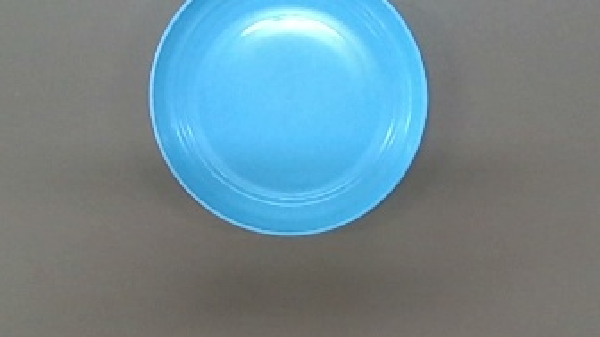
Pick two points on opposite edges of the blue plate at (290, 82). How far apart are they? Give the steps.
Actual span ≈ 19.6 cm
Opposite edges: (150, 97), (427, 97)
Apparent span = 427 − 150 = 277 px
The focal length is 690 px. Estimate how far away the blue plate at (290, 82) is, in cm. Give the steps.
Distance = focal length × actual span / apparent span = 690 × 19.6 / 277 = 48.8 cm
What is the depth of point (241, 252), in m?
0.547
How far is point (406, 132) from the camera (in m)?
0.502
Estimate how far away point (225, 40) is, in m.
0.499
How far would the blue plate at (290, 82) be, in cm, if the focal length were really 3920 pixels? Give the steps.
Distance = focal length × actual span / apparent span = 3920 × 19.6 / 277 = 277.4 cm
